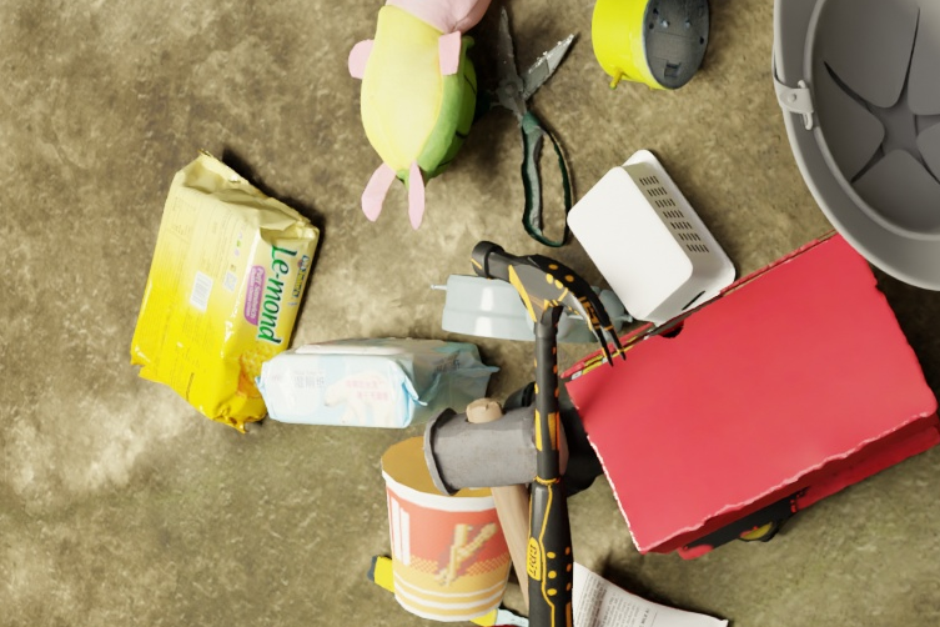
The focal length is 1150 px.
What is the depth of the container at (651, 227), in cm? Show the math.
Edges: (603, 176), (696, 306)
Real size ≈ 12.2 cm
Size in pixels = √((696 − 603)² + (306 − 176)²) = 160 px
Distance = focal length × real size / size in pixels = 1150 × 12.2 / 160 = 87.7 cm
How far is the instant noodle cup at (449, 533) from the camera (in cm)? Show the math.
Edges: (421, 438), (421, 618)
Real size ≈ 15.2 cm
Size in pixels = 618 − 438 = 180 px
Distance = focal length × real size / size in pixels = 1150 × 15.2 / 180 = 97.1 cm
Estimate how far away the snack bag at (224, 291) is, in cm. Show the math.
Edges: (253, 183), (190, 404)
Real size ≈ 22.0 cm
Size in pixels = √((253 − 190)² + (404 − 183)²) = 230 px
Distance = focal length × real size / size in pixels = 1150 × 22.0 / 230 = 110.0 cm
